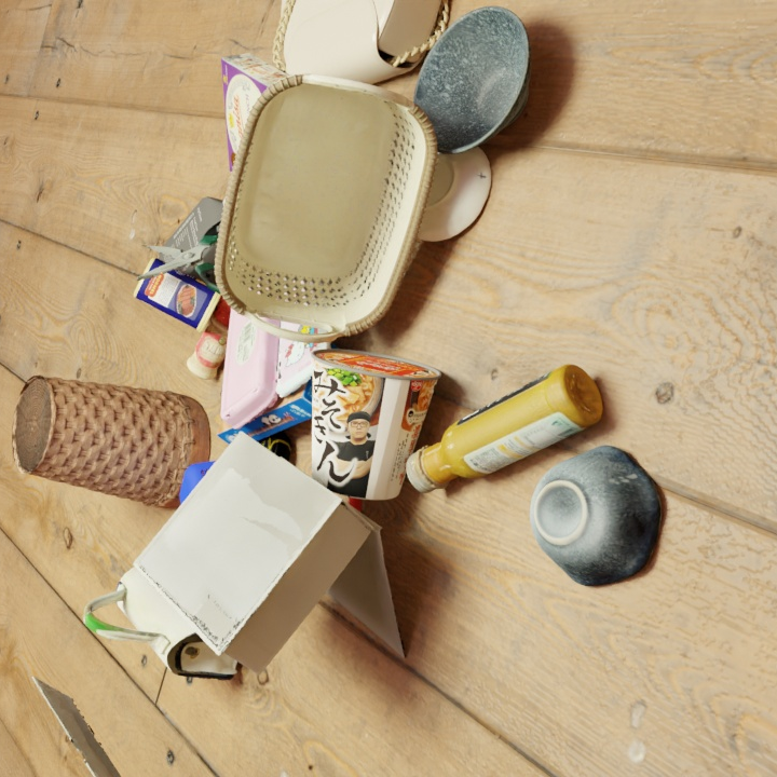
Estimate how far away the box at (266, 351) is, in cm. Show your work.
Edge pixels: (232, 304), (232, 429)
Actual span ≈ 13.7 cm
Span in pixels = 429 - 304 = 125 px
Focal length ≈ 990 px
Depth = focal length × actual span / span in pixels = 990 × 13.7 / 125 = 108.5 cm
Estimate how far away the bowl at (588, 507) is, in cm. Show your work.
Edge pixels: (596, 447), (596, 586)
Actual span ≈ 10.8 cm
Span in pixels = 586 - 447 = 139 px
Depth = focal length × actual span / span in pixels = 990 × 10.8 / 139 = 76.9 cm
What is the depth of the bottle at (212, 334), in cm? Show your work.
Edge pixels: (229, 308), (193, 375)
Actual span ≈ 9.4 cm
Span in pixels = √((229 - 193)² + (375 - 308)²) = 76 px
Depth = focal length × actual span / span in pixels = 990 × 9.4 / 76 = 122.4 cm
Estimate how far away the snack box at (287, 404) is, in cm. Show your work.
Edge pixels: (219, 437), (329, 346)
Actual span ≈ 15.7 cm
Span in pixels = √((329 - 219)² + (437 - 346)²) = 143 px
Depth = focal length × actual span / span in pixels = 990 × 15.7 / 143 = 108.7 cm
